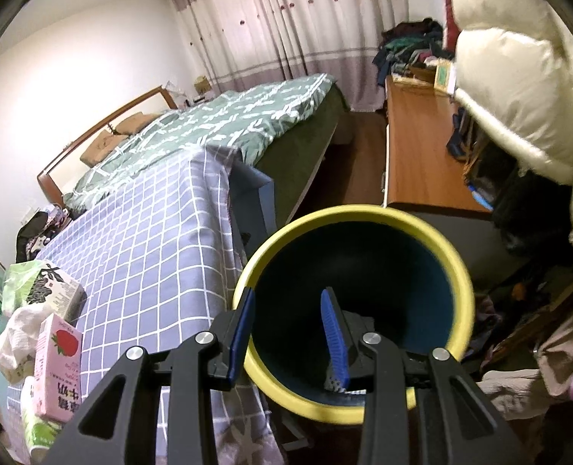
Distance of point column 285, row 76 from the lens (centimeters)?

Roughly 242 centimeters

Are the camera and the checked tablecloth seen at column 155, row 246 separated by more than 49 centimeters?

No

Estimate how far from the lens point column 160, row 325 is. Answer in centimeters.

Roughly 17 centimeters

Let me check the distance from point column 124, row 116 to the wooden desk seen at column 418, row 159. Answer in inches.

Roughly 112 inches

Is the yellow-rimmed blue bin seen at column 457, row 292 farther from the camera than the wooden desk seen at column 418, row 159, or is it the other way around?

The wooden desk

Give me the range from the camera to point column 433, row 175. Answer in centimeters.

Roughly 47 centimeters

